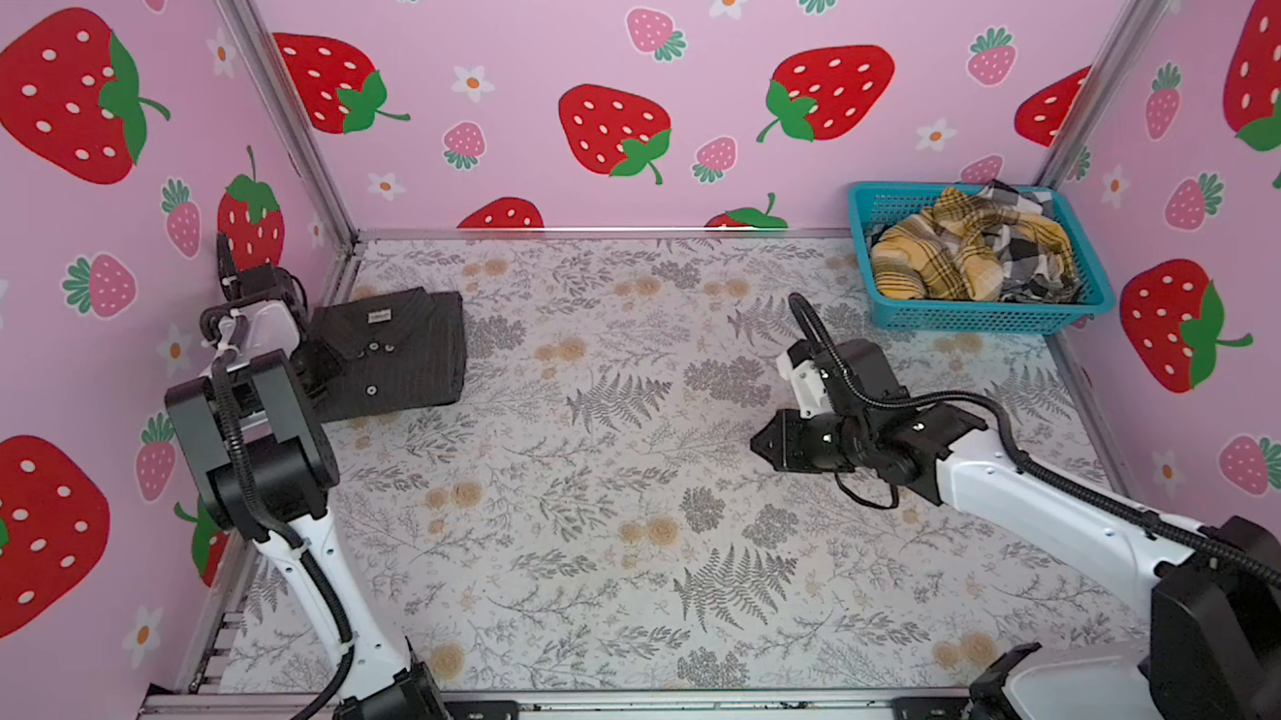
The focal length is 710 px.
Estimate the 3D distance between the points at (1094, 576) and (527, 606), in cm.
60.2
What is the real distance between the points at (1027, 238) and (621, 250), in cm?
64.1
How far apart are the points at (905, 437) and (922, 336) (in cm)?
52.0
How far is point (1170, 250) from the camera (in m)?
0.914
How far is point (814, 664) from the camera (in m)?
0.805
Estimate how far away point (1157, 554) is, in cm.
45.7
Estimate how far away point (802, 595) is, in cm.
85.4
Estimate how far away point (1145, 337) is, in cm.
95.8
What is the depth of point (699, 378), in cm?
105.2
